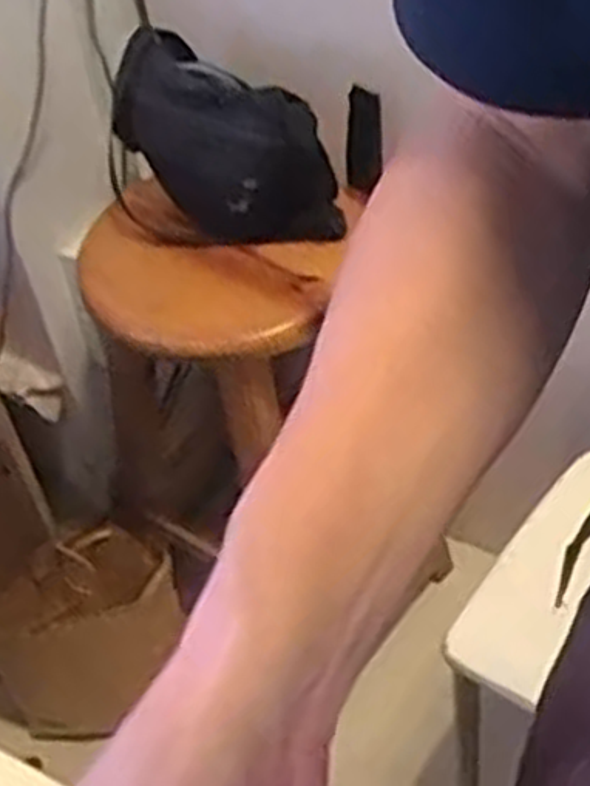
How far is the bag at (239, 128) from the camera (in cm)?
111.4
